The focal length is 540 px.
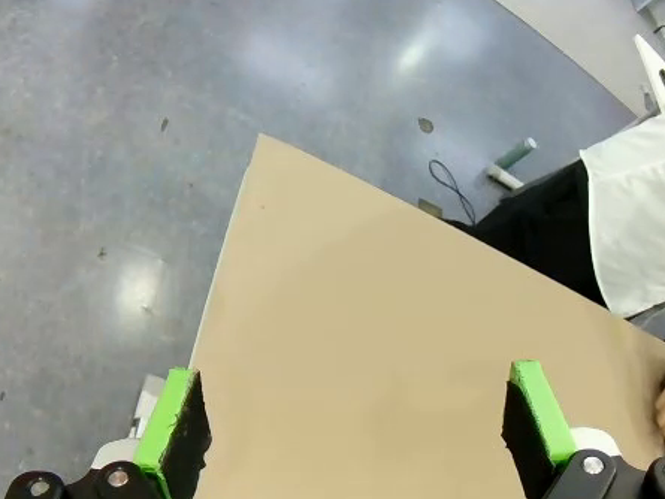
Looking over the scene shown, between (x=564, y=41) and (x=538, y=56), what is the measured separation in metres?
0.604

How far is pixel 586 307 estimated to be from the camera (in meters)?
0.715

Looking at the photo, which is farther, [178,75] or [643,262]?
[178,75]

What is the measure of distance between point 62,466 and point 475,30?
2.753m

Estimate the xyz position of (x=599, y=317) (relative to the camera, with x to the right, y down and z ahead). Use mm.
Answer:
(389, 102, 723)

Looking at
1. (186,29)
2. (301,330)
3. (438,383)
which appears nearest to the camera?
(301,330)

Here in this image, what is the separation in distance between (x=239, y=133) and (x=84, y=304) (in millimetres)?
709

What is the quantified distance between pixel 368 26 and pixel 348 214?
1890 mm

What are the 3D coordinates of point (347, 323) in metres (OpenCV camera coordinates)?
(0.014, 0.069, 0.501)

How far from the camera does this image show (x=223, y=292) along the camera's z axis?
0.450 meters

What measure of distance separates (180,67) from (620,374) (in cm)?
146.0

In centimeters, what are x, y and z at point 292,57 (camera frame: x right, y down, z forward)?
(-14.8, -68.9, 186.3)

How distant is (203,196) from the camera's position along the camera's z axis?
1446 mm

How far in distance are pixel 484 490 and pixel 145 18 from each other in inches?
65.53

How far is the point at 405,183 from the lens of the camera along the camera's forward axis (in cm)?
189.7

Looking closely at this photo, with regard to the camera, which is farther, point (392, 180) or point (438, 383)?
point (392, 180)

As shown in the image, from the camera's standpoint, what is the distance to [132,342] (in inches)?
46.82

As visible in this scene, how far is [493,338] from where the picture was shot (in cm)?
59.1

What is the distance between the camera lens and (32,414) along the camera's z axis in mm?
1008

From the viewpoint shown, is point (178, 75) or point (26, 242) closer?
point (26, 242)

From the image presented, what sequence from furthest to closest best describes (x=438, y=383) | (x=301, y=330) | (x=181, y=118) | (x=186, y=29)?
(x=186, y=29) > (x=181, y=118) > (x=438, y=383) > (x=301, y=330)

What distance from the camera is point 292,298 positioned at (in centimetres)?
48.2

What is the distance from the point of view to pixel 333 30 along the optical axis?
2063mm
